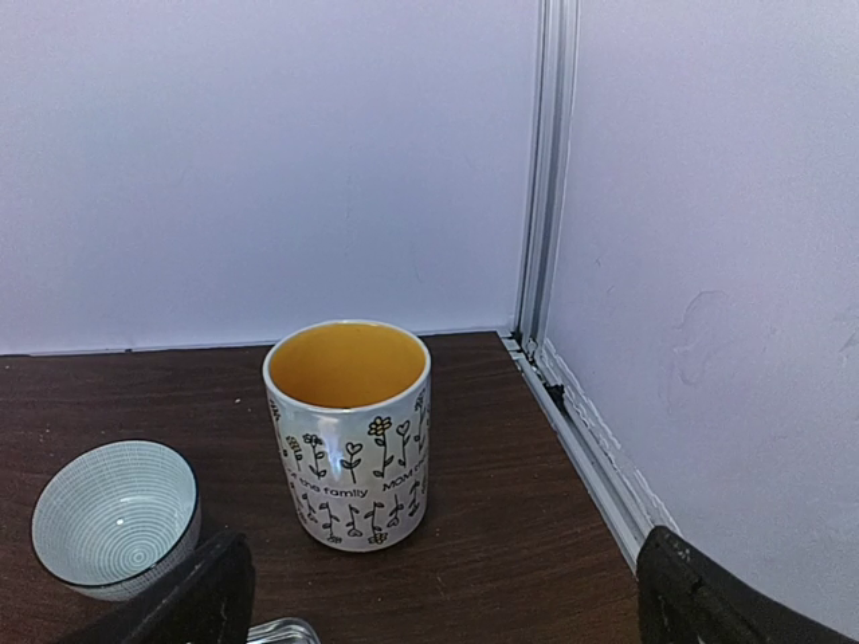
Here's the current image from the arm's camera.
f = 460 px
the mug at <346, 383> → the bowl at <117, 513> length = 18.2 cm.
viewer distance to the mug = 27.4 cm.
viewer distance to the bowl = 22.7 cm.
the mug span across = 7.8 cm.
